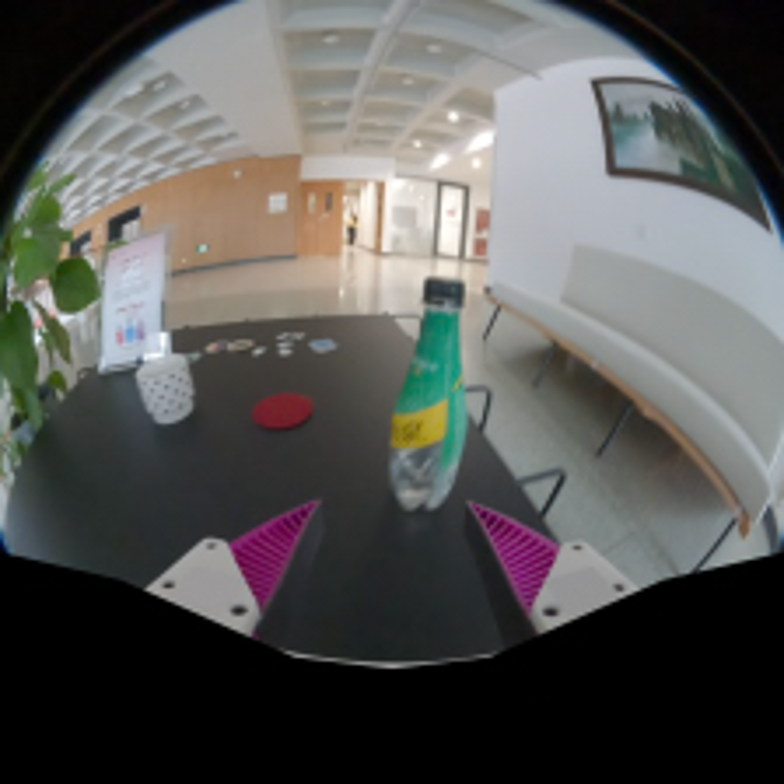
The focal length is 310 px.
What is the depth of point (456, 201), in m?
5.819
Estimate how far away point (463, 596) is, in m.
0.202
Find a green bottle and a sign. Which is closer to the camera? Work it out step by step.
Green bottle: at (428, 421), depth: about 23.1 cm
Sign: at (141, 295), depth: about 49.2 cm
Comparison: 23.1 < 49.2
Closer: green bottle
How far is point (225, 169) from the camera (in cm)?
468.9
